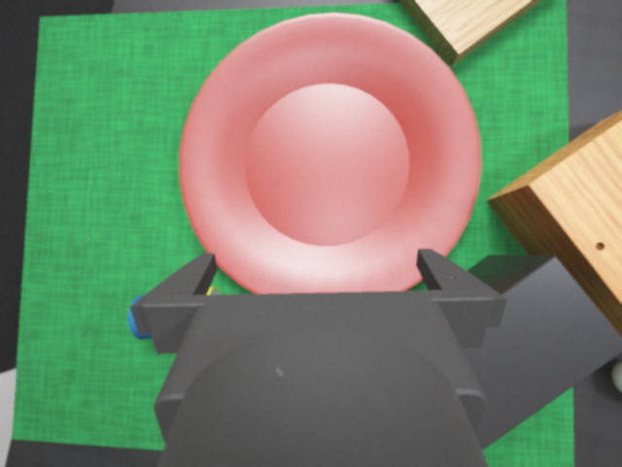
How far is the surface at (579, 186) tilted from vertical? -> 90°
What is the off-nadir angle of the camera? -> 6°
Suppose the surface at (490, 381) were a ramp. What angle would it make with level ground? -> 0°
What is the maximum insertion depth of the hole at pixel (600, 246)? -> 0.005 m
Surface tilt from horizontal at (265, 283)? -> 18°
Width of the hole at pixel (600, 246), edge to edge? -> 0.005 m
